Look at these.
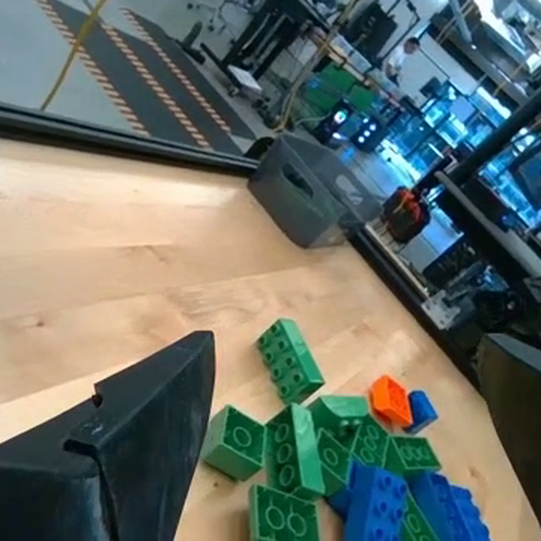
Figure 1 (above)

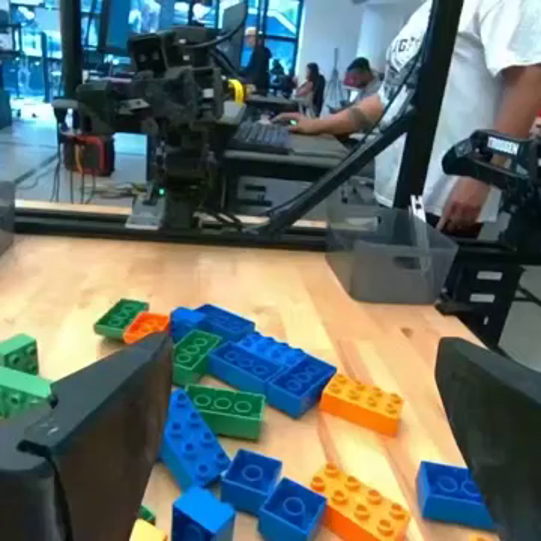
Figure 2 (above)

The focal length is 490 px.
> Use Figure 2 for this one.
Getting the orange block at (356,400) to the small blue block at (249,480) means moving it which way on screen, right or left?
Left
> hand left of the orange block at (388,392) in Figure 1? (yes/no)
Yes
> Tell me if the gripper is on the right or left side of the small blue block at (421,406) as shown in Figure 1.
Left
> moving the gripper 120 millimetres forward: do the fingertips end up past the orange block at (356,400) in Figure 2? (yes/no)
No
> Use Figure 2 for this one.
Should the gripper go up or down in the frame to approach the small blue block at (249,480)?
Down
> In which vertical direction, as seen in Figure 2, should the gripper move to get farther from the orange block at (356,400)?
Up
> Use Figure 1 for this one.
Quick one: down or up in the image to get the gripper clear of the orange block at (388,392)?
Up
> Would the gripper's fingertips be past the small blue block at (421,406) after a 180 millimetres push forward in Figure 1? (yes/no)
No
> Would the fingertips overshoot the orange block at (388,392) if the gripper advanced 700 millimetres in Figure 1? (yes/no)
Yes
